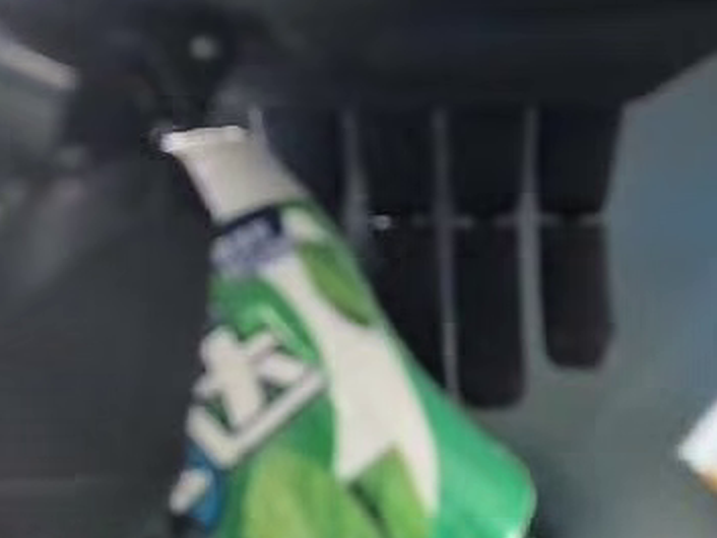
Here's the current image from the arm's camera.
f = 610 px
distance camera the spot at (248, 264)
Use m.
Close to 0.088 meters.
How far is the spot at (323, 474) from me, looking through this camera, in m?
Approximately 0.087 meters.
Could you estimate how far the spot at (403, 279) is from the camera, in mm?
It's 111 millimeters away.
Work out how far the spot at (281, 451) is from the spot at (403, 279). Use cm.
My estimate is 3.8 centimeters.
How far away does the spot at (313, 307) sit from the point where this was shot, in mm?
89 millimeters from the camera.
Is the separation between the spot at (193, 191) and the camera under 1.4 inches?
No.
